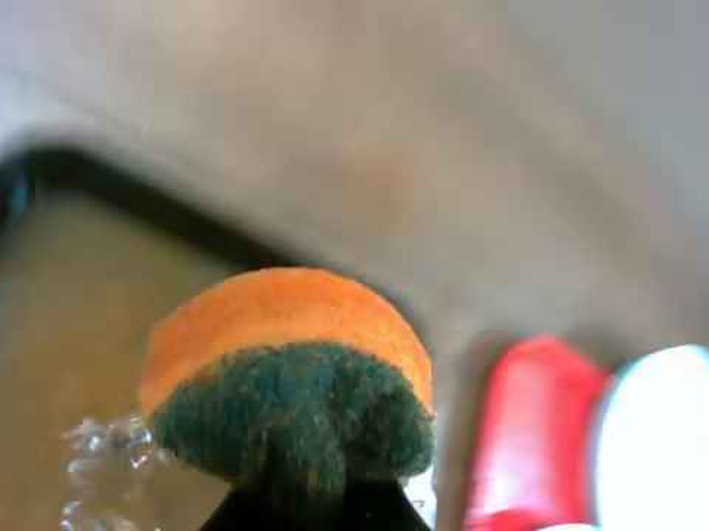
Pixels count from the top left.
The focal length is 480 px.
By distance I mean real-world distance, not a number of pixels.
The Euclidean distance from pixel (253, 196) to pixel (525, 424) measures 22.8 centimeters.
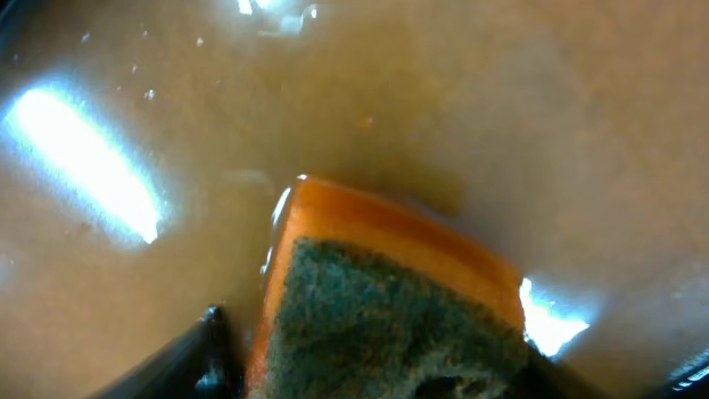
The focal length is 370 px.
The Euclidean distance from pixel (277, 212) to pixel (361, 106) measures 3.0 centimeters.
